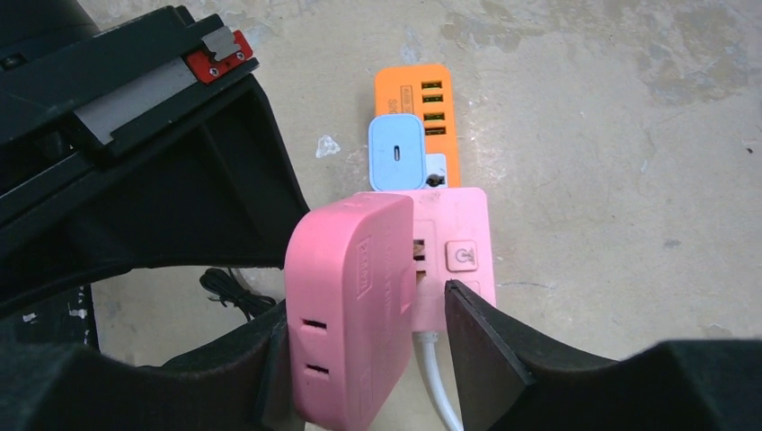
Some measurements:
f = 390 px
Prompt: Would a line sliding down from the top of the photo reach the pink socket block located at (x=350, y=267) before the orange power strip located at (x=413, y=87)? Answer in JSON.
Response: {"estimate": "no"}

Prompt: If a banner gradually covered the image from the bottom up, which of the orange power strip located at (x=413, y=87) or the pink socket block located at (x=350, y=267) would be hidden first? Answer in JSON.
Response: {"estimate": "the pink socket block"}

